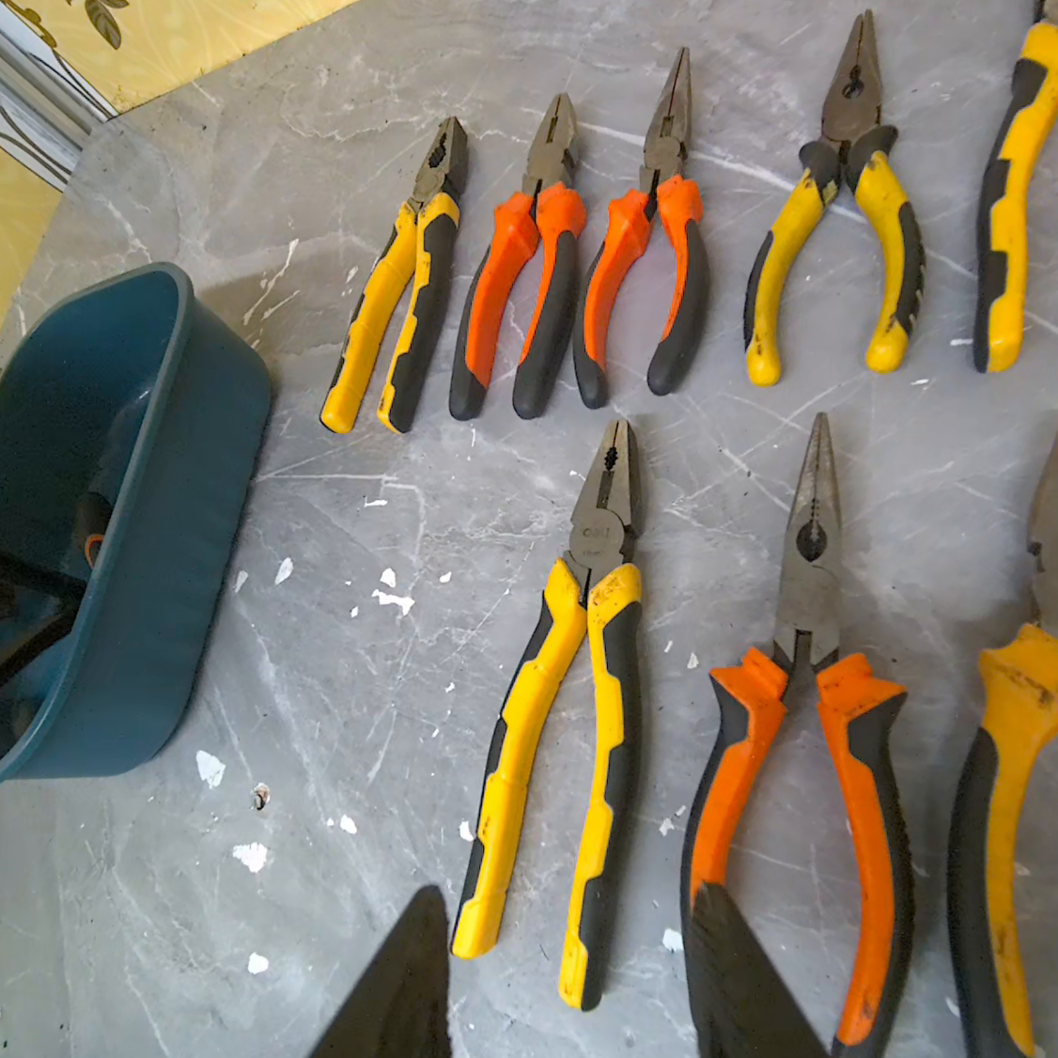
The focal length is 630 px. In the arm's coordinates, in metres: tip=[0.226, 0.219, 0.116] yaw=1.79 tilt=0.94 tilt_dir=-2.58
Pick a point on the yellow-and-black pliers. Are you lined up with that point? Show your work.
Yellow-and-black pliers: pixel (596, 584)
Where the gripper would land if lowered vertically: (720, 887)
Error right in the picture ≈ -0.030 m
Error up in the picture ≈ 0.089 m
Picture right, in the arm's axes = (cos(yaw), sin(yaw)) = (cos(1.79), sin(1.79)) = (-0.217, 0.976)
Picture up, in the arm's axes = (-sin(yaw), cos(yaw)) = (-0.976, -0.217)
Move = error right × picture right + error up × picture up = -0.030 × (-0.217, 0.976) + 0.089 × (-0.976, -0.217) = (-0.080, -0.049) m
Target = tip + move = (0.226, 0.219) + (-0.080, -0.049) = (0.146, 0.170) m
Distance to move = √((-0.080)² + (-0.049)²) = 0.094 m
Lined up (within 0.02 m)? 0.094 ≥ 0.02, so no
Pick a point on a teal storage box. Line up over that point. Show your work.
Teal storage box: pixel (157, 416)
Where the gripper would land if lowered vertically: (720, 887)
Error right in the picture ≈ -0.215 m
Error up in the picture ≈ 0.172 m
Picture right, in the arm's axes = (cos(yaw), sin(yaw)) = (cos(1.79), sin(1.79)) = (-0.217, 0.976)
Picture up, in the arm's axes = (-sin(yaw), cos(yaw)) = (-0.976, -0.217)
Move = error right × picture right + error up × picture up = -0.215 × (-0.217, 0.976) + 0.172 × (-0.976, -0.217) = (-0.121, -0.247) m
Target = tip + move = (0.226, 0.219) + (-0.121, -0.247) = (0.105, -0.028) m
Distance to move = √((-0.121)² + (-0.247)²) = 0.275 m
Already lined up (within 0.02 m)? 0.275 ≥ 0.02, so no
